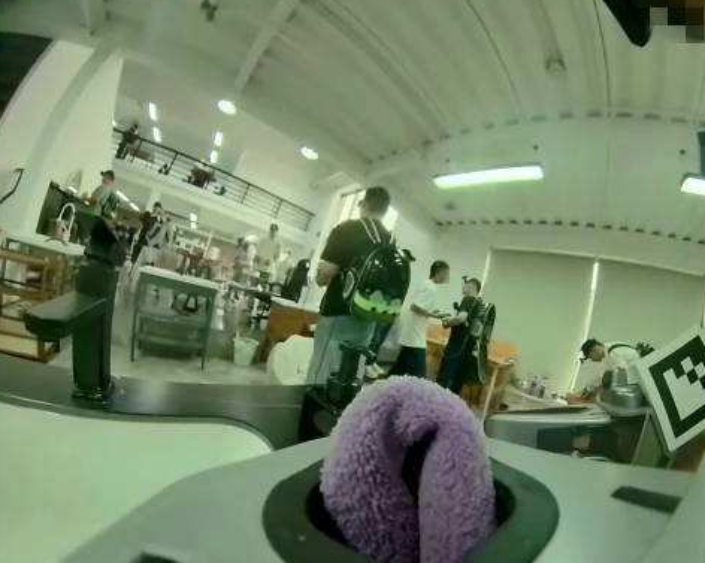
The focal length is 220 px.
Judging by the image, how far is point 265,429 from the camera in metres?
0.26

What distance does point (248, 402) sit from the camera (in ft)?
1.04

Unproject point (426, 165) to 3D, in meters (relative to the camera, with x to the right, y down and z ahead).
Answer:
(0.847, -1.456, 2.579)

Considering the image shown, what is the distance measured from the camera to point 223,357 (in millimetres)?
2299

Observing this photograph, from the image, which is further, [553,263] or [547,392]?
[553,263]

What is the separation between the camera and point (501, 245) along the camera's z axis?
3.37 metres

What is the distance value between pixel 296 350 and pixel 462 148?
8.751 ft

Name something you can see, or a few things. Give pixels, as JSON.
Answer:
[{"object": "cloth", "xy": [412, 478]}]

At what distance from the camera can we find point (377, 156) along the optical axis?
3.01 meters

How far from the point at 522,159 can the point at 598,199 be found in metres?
1.17

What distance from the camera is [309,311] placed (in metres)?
2.48

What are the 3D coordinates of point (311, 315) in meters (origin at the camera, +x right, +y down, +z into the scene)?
(-0.455, 0.369, 2.491)

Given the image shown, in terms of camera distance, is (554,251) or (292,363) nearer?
(292,363)

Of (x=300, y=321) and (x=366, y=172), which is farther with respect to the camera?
(x=366, y=172)

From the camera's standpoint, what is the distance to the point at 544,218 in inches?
105.74

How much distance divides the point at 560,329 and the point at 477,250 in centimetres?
196.5

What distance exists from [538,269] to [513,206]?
3.630 feet

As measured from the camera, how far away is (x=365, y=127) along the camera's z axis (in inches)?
99.36
